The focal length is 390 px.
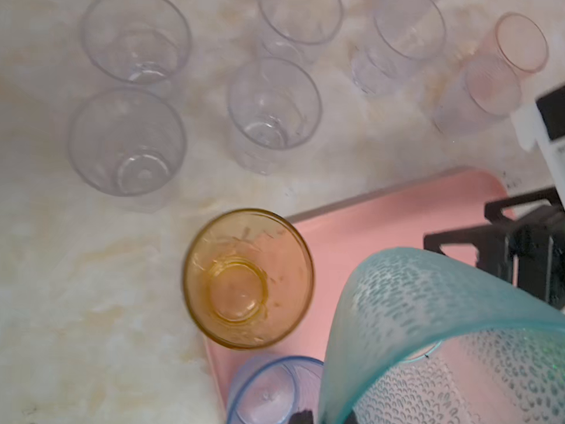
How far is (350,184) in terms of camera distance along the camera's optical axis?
436 mm

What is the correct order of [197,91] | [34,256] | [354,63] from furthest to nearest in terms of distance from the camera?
[354,63] → [197,91] → [34,256]

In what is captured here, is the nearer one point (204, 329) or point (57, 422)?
point (204, 329)

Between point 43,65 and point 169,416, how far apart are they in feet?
1.092

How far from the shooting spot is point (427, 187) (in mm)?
446

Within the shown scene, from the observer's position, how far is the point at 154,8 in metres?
0.353

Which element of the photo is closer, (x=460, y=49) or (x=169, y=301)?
(x=169, y=301)

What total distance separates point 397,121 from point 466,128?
0.080 m

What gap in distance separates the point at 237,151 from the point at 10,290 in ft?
0.754

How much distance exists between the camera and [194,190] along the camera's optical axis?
40.3cm

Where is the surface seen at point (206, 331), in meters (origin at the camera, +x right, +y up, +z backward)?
(-0.044, -0.067, -0.242)

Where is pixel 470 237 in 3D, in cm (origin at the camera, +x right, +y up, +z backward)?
(13.7, -1.7, -27.1)

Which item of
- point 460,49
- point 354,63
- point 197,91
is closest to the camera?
point 197,91

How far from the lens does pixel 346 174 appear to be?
0.438 meters

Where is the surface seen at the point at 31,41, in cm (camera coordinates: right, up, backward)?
(-24.3, 15.6, -40.7)

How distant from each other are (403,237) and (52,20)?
1.383ft

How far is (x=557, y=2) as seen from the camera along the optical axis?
0.575 m

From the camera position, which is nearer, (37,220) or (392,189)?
(37,220)

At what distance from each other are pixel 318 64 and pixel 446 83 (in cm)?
17.5

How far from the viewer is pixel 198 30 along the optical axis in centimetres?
44.7

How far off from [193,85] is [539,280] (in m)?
0.365

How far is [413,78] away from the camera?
48.7 centimetres

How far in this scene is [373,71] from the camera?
0.464 metres
